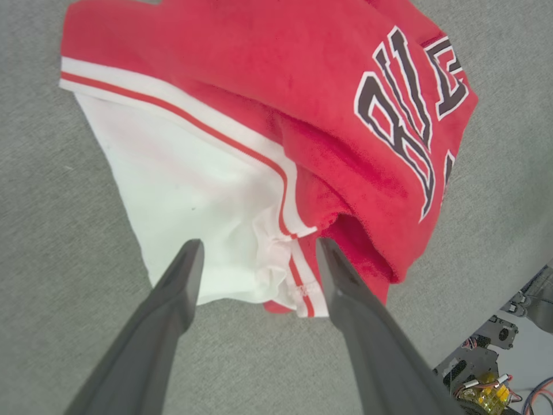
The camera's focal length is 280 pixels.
How far off is point (136, 157) from whoever took this picture? Tell me briefly.

0.162m or so.

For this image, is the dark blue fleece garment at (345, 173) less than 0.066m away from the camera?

I don't see a dark blue fleece garment.

